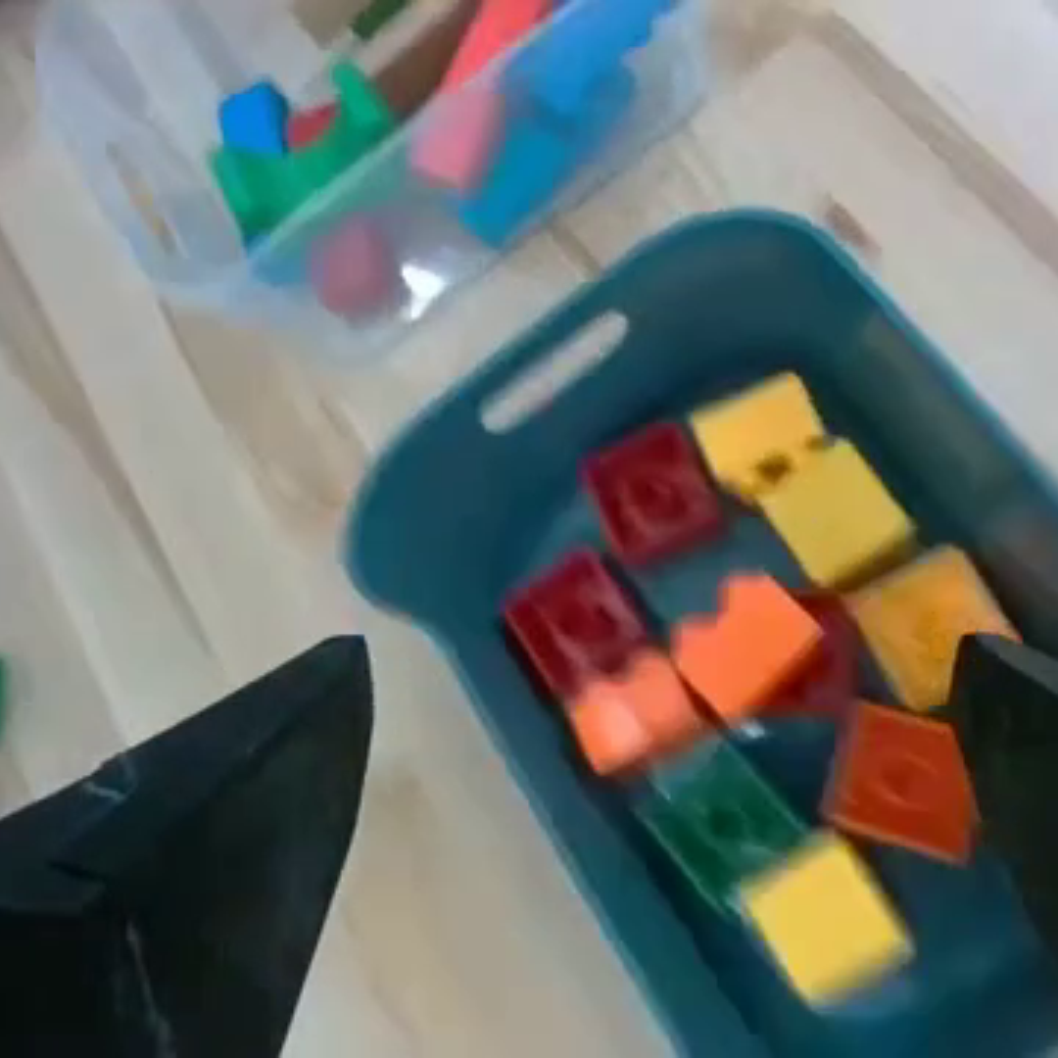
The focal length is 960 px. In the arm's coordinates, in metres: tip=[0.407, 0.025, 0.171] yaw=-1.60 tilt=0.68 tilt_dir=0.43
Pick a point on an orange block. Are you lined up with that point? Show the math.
Orange block: at (747, 648)
Spot straight below the gripper: (837, 728)
Error right in the picture ≈ -0.017 m
Error up in the picture ≈ 0.018 m
Picture right, in the arm's axes = (cos(yaw), sin(yaw)) = (cos(-1.60), sin(-1.60)) = (-0.029, -1.000)
Picture up, in the arm's axes = (-sin(yaw), cos(yaw)) = (1.000, -0.029)
Move = error right * picture right + error up * picture up = -0.017 * (-0.029, -1.000) + 0.018 * (1.000, -0.029) = (0.018, 0.016) m
New position = tip + move = (0.407, 0.025) + (0.018, 0.016) = (0.425, 0.041) m
Length of the move = sqrt(0.018^2 + 0.016^2) = 0.024 m
Lined up (within 0.02 m)? 0.024 >= 0.02, so no
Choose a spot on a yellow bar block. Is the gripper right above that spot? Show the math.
Yellow bar block: at (830, 509)
Spot straight below the gripper: (837, 728)
Error right in the picture ≈ 0.002 m
Error up in the picture ≈ 0.056 m
Picture right, in the arm's axes = (cos(yaw), sin(yaw)) = (cos(-1.60), sin(-1.60)) = (-0.029, -1.000)
Picture up, in the arm's axes = (-sin(yaw), cos(yaw)) = (1.000, -0.029)
Move = error right * picture right + error up * picture up = 0.002 * (-0.029, -1.000) + 0.056 * (1.000, -0.029) = (0.056, -0.004) m
New position = tip + move = (0.407, 0.025) + (0.056, -0.004) = (0.463, 0.021) m
Length of the move = sqrt(0.056^2 + (-0.004)^2) = 0.056 m
Lined up (within 0.02 m)? 0.056 >= 0.02, so no
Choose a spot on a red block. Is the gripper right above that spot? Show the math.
Red block: at (648, 483)
Spot straight below the gripper: (837, 728)
Error right in the picture ≈ -0.050 m
Error up in the picture ≈ 0.070 m
Picture right, in the arm's axes = (cos(yaw), sin(yaw)) = (cos(-1.60), sin(-1.60)) = (-0.029, -1.000)
Picture up, in the arm's axes = (-sin(yaw), cos(yaw)) = (1.000, -0.029)
Move = error right * picture right + error up * picture up = -0.050 * (-0.029, -1.000) + 0.070 * (1.000, -0.029) = (0.071, 0.048) m
New position = tip + move = (0.407, 0.025) + (0.071, 0.048) = (0.478, 0.073) m
Length of the move = sqrt(0.071^2 + 0.048^2) = 0.086 m
Lined up (within 0.02 m)? 0.086 >= 0.02, so no
